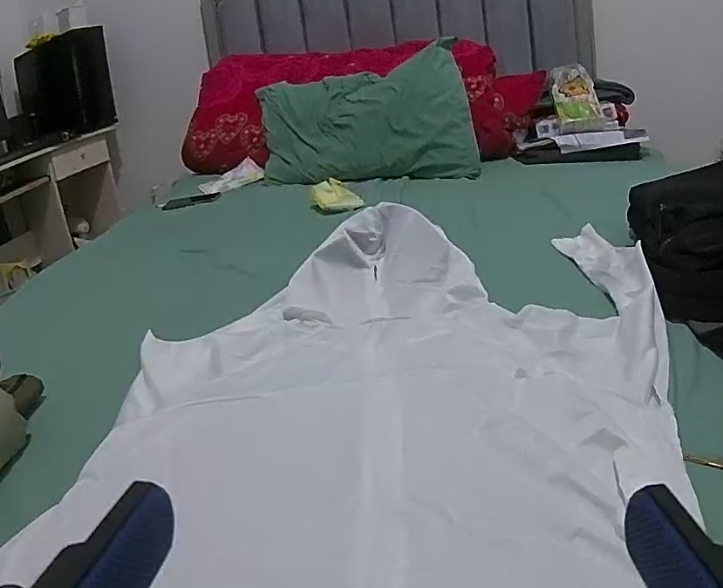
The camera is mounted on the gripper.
green bed pixel = column 214, row 269
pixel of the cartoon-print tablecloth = No cartoon-print tablecloth in this image
